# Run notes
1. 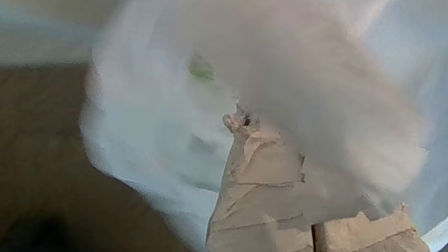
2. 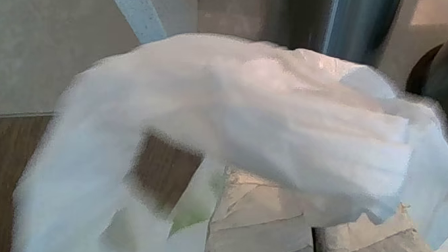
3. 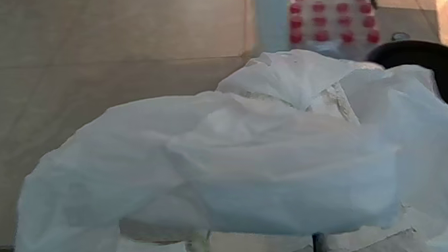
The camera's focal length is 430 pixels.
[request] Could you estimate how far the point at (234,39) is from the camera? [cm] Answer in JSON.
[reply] {"value_cm": 135.5}
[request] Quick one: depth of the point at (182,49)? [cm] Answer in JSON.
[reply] {"value_cm": 134.0}
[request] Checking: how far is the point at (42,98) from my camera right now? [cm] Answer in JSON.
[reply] {"value_cm": 124.1}
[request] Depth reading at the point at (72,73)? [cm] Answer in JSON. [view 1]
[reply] {"value_cm": 78.0}
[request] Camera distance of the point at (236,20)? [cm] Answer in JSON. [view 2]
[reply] {"value_cm": 82.3}
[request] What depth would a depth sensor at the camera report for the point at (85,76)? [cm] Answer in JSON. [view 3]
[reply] {"value_cm": 129.3}
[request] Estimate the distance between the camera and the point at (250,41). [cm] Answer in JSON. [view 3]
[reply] {"value_cm": 132.3}
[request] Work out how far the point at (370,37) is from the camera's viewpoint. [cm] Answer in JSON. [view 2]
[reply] {"value_cm": 58.2}
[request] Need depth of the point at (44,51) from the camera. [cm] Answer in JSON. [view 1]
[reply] {"value_cm": 78.2}
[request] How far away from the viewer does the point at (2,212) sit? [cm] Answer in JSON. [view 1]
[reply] {"value_cm": 81.4}
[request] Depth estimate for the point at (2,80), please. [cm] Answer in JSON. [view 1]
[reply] {"value_cm": 79.4}
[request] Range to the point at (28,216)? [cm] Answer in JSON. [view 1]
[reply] {"value_cm": 81.2}
